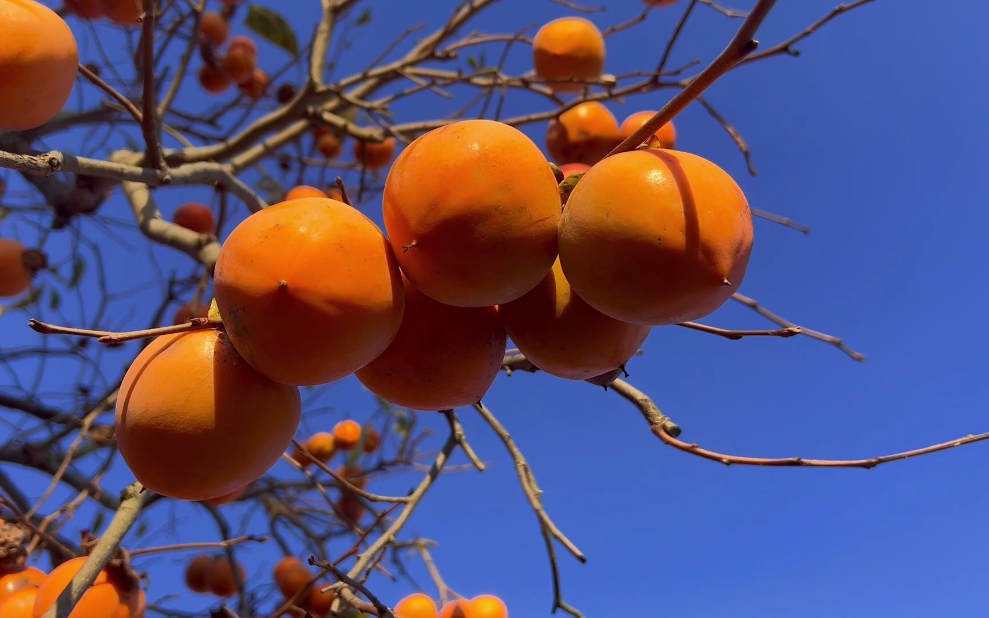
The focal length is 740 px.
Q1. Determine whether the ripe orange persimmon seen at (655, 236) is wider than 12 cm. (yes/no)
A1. No

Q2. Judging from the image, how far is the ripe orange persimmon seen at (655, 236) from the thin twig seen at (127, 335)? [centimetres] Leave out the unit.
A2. 19.1

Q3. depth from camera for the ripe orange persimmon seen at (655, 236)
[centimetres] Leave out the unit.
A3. 26.5

